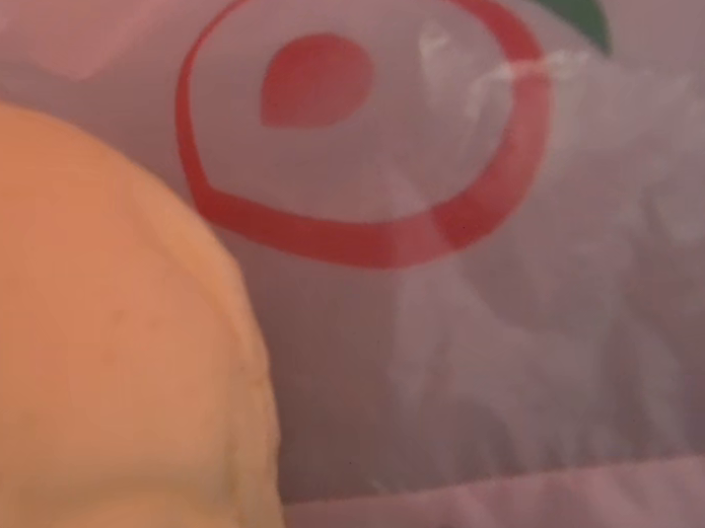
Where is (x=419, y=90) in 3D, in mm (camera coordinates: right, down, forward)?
(9, -26, 115)

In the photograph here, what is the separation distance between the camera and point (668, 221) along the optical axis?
0.378ft

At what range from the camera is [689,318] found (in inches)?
4.49

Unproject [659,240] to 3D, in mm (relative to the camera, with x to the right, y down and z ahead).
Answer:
(40, -4, 115)

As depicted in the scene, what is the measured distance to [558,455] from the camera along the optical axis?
11.3cm

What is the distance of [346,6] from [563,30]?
32 millimetres

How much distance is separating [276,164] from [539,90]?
40 millimetres

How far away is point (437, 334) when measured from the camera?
11.3cm

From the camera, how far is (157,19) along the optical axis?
0.380 feet

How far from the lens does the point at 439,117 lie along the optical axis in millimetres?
115

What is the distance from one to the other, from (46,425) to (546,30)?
92 mm

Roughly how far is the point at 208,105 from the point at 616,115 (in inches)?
2.36

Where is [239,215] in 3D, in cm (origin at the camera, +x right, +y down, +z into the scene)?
(-1.9, -0.7, 11.4)

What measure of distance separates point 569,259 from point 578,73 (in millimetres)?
26

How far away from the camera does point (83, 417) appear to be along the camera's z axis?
65 millimetres

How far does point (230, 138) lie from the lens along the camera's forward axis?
0.114m

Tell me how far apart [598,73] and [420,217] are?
0.104 ft

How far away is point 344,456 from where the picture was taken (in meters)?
0.112
